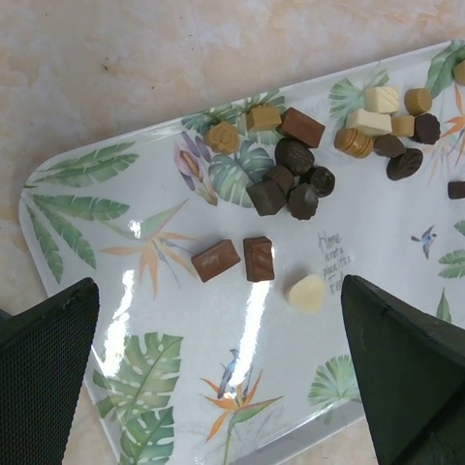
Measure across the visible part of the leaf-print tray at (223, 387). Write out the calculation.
Physical size ≈ 30.8 cm
Opposite edges: (242, 101), (340, 428)
Apparent size = √((340 − 242)² + (428 − 101)²) = 341 px
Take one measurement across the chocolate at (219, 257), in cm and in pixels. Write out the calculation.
Physical size ≈ 3.4 cm
Opposite edges: (197, 270), (235, 249)
Apparent size = √((235 − 197)² + (270 − 249)²) = 43 px
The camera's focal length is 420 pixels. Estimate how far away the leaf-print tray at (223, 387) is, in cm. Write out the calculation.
Distance from the camera = focal length × physical size ÷ apparent size = 420 × 30.8 ÷ 341 = 37.9 cm
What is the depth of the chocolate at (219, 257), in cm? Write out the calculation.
Distance from the camera = focal length × physical size ÷ apparent size = 420 × 3.4 ÷ 43 = 33.2 cm
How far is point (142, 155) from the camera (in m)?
0.323
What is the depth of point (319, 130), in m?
0.346
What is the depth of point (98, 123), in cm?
31.6
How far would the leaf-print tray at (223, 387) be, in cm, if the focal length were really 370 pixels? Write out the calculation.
Distance from the camera = focal length × physical size ÷ apparent size = 370 × 30.8 ÷ 341 = 33.4 cm
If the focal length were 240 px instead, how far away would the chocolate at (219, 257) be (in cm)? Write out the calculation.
Distance from the camera = focal length × physical size ÷ apparent size = 240 × 3.4 ÷ 43 = 19.0 cm
